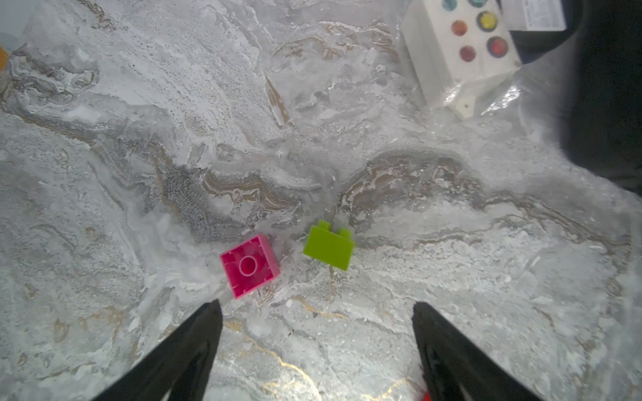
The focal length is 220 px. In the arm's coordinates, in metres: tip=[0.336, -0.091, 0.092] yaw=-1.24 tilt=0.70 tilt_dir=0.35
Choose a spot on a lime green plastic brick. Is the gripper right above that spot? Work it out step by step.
Lime green plastic brick: at (328, 247)
Spot straight below the gripper: (318, 283)
Error right in the picture ≈ 0.008 m
Error up in the picture ≈ 0.027 m
Picture right, in the arm's axes = (cos(yaw), sin(yaw)) = (cos(-1.24), sin(-1.24)) = (0.325, -0.946)
Picture up, in the arm's axes = (-sin(yaw), cos(yaw)) = (0.946, 0.325)
Move = error right * picture right + error up * picture up = 0.008 * (0.325, -0.946) + 0.027 * (0.946, 0.325) = (0.028, 0.001) m
Target = tip + move = (0.336, -0.091) + (0.028, 0.001) = (0.364, -0.090) m
Distance to move = sqrt(0.028^2 + 0.001^2) = 0.028 m
Lined up (within 0.02 m)? 0.028 >= 0.02, so no
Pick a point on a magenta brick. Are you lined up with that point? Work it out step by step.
Magenta brick: at (250, 265)
Spot straight below the gripper: (318, 283)
Error right in the picture ≈ -0.049 m
Error up in the picture ≈ 0.015 m
Picture right, in the arm's axes = (cos(yaw), sin(yaw)) = (cos(-1.24), sin(-1.24)) = (0.325, -0.946)
Picture up, in the arm's axes = (-sin(yaw), cos(yaw)) = (0.946, 0.325)
Move = error right * picture right + error up * picture up = -0.049 * (0.325, -0.946) + 0.015 * (0.946, 0.325) = (-0.002, 0.051) m
Target = tip + move = (0.336, -0.091) + (-0.002, 0.051) = (0.334, -0.040) m
Distance to move = sqrt((-0.002)^2 + 0.051^2) = 0.051 m
Lined up (within 0.02 m)? 0.051 >= 0.02, so no
